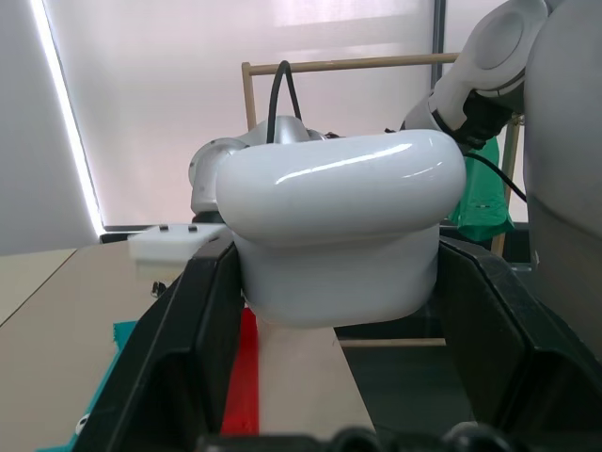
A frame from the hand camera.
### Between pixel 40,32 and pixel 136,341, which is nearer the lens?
Closer: pixel 136,341

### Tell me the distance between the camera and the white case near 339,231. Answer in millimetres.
Close to 77 millimetres.

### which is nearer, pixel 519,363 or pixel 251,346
Pixel 519,363 is nearer.

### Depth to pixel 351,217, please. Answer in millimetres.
Around 75 millimetres.

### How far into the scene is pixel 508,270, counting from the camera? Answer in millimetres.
Looks like 73 millimetres.

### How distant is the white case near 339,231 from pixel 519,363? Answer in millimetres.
Roughly 39 millimetres in a straight line.

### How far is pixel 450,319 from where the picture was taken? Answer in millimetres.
It's 85 millimetres away.

